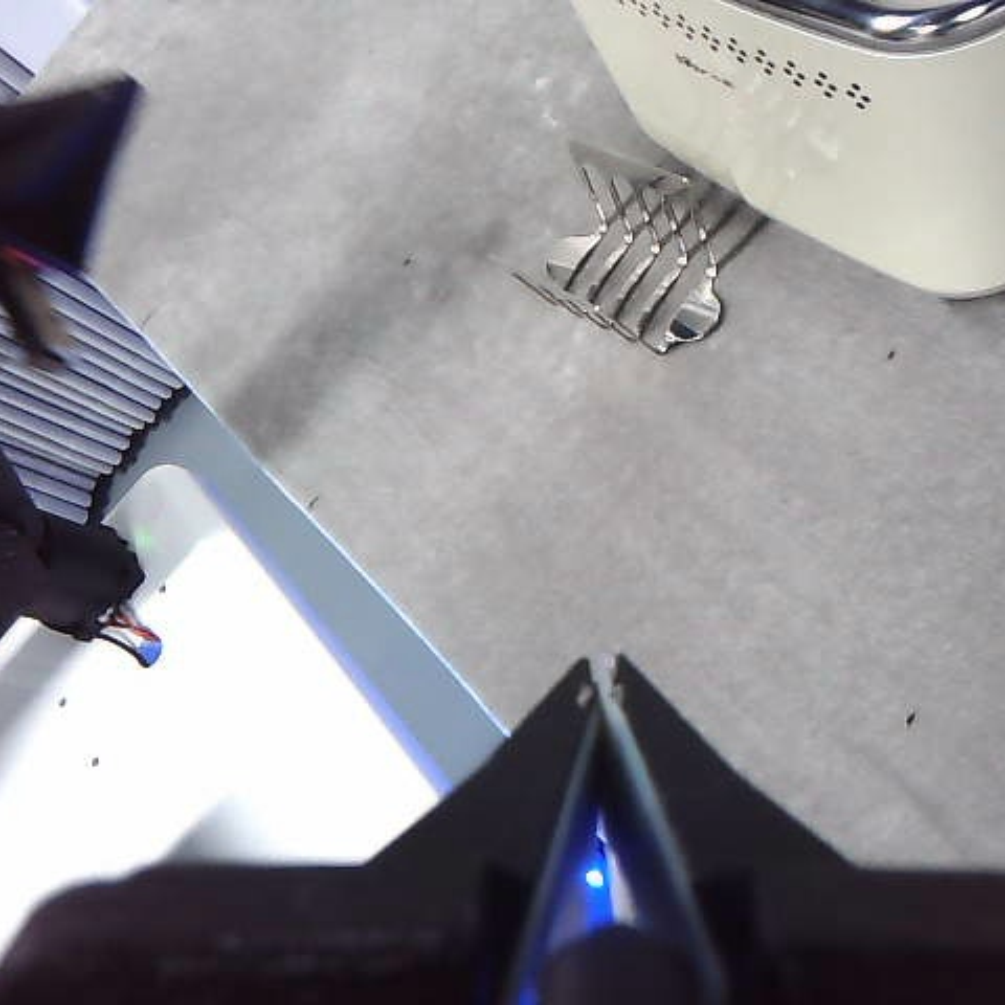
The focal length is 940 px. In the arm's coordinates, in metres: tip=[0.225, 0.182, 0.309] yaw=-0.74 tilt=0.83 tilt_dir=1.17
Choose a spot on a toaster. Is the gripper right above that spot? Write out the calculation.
Toaster: pixel (922, 126)
Where the gripper would land: (851, 845)
Error right in the image ~ 0.057 m
Error up in the image ~ 0.216 m
Image right, in the arm's axes = (cos(yaw), sin(yaw)) = (cos(-0.74), sin(-0.74)) = (0.738, -0.674)
Image up, in the arm's axes = (-sin(yaw), cos(yaw)) = (0.674, 0.738)
Move = error right * image right + error up * image up = 0.057 * (0.738, -0.674) + 0.216 * (0.674, 0.738) = (0.188, 0.121) m
Goal = tip + move = (0.225, 0.182) + (0.188, 0.121) = (0.413, 0.303) m
Distance to move = sqrt(0.188**2 + 0.121**2) = 0.224 m
Lined up (within 0.02 m)? 0.224 >= 0.02, so no
